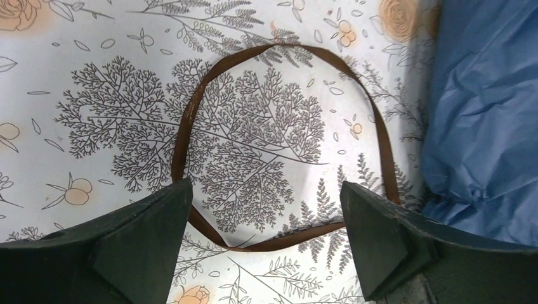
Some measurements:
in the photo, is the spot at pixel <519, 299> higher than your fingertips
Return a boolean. false
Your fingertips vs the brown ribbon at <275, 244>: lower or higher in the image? higher
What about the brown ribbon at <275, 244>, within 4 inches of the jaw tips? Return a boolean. true
